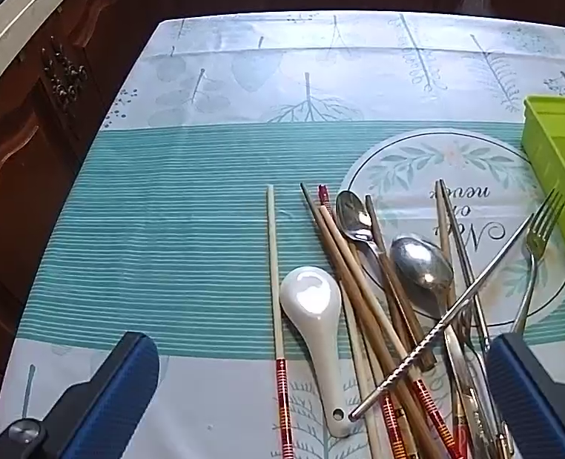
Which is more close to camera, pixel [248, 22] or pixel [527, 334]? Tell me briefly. Pixel [527, 334], by the look of it.
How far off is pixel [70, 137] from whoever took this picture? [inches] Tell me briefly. It's about 25.1 inches away.
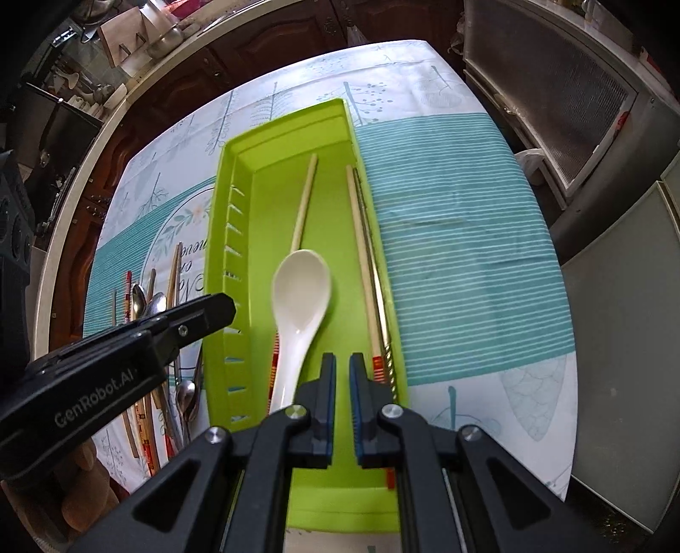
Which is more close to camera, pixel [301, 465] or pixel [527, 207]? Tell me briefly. Pixel [301, 465], by the look of it.
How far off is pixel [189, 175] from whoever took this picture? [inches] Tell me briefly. It's about 10.9 inches away.
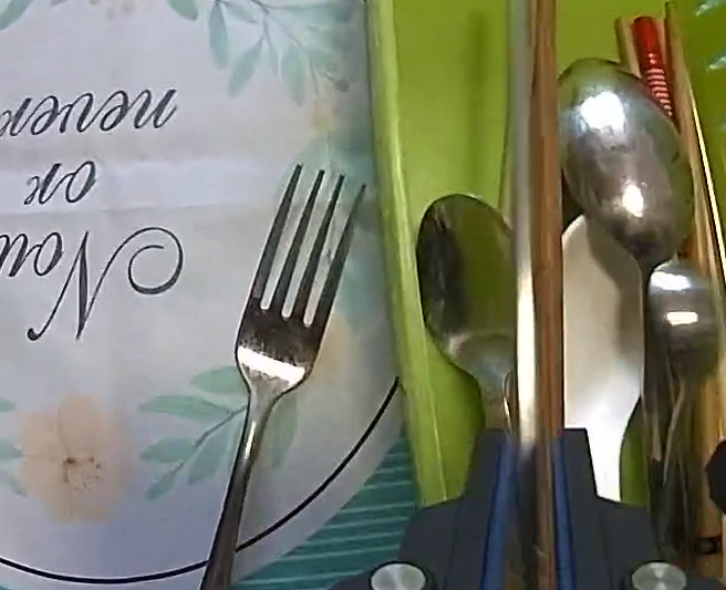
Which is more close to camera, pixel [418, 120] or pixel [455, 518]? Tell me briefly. Pixel [455, 518], by the look of it.
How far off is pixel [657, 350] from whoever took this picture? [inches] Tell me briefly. It's about 6.5 inches away.
